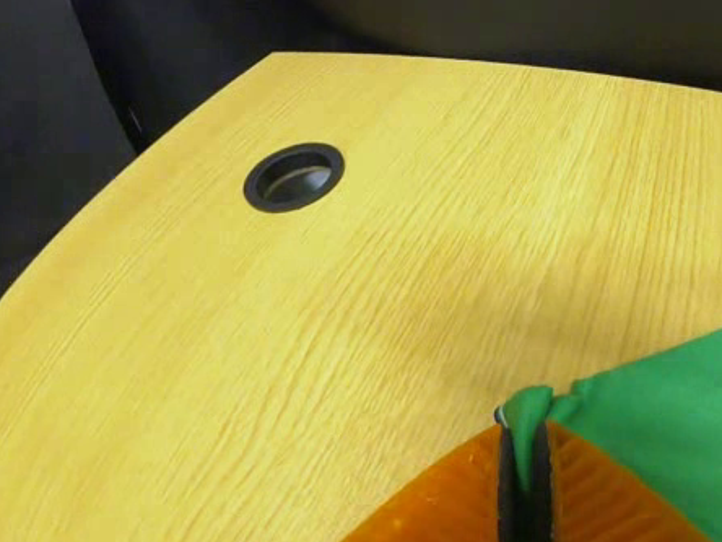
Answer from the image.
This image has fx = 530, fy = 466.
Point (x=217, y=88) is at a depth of 46.7cm.
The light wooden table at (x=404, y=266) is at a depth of 19.0cm.
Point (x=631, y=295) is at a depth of 15.3cm.
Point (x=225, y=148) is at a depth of 28.7cm.
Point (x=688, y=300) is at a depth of 14.4cm.
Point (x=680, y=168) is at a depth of 18.5cm.
